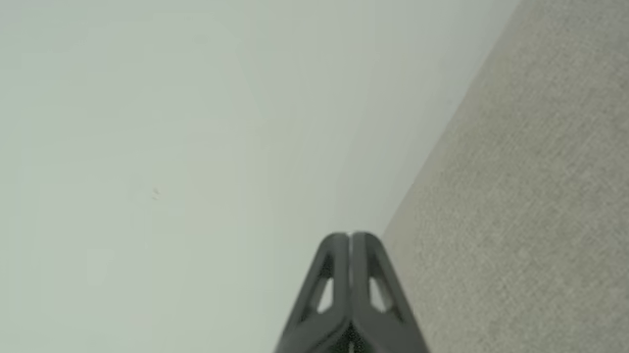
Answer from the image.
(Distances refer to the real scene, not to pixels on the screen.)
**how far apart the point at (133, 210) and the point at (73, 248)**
about 12.4 centimeters

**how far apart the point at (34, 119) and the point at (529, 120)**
about 60.4 centimeters

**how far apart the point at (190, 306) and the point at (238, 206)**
about 21.4 centimeters

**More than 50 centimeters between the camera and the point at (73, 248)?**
yes

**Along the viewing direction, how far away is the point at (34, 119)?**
about 65.4 centimeters

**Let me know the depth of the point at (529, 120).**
about 28.0 centimeters

